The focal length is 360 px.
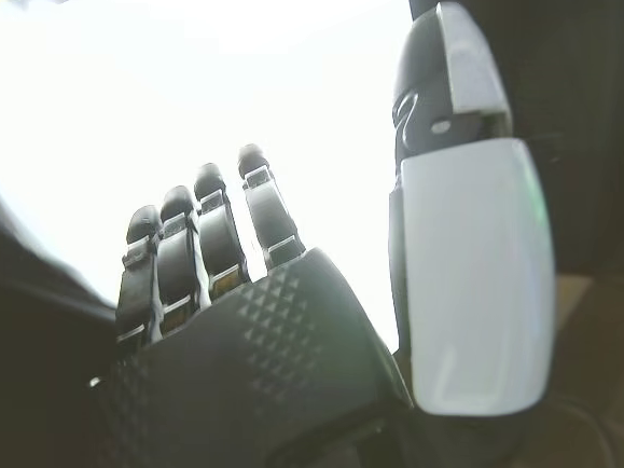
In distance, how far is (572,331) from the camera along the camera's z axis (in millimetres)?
1977

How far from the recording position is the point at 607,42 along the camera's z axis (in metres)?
0.627

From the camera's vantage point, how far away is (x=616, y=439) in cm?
150.7

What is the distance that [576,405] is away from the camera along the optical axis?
5.593 ft

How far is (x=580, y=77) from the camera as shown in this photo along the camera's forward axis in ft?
2.156

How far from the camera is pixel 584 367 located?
181.3cm

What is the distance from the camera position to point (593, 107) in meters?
0.674
